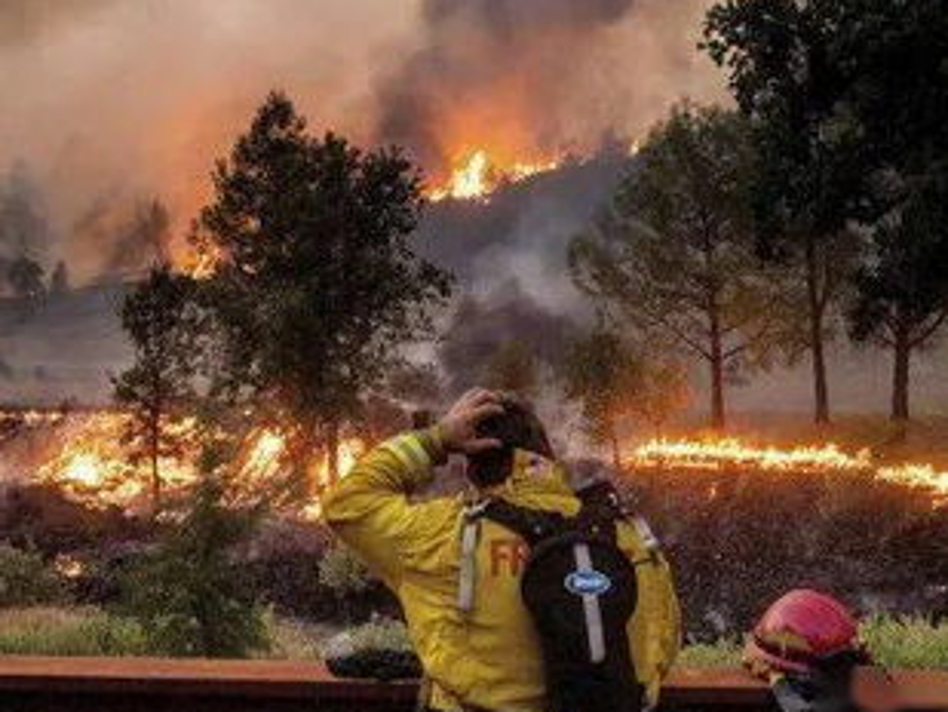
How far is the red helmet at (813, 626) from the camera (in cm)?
425.8
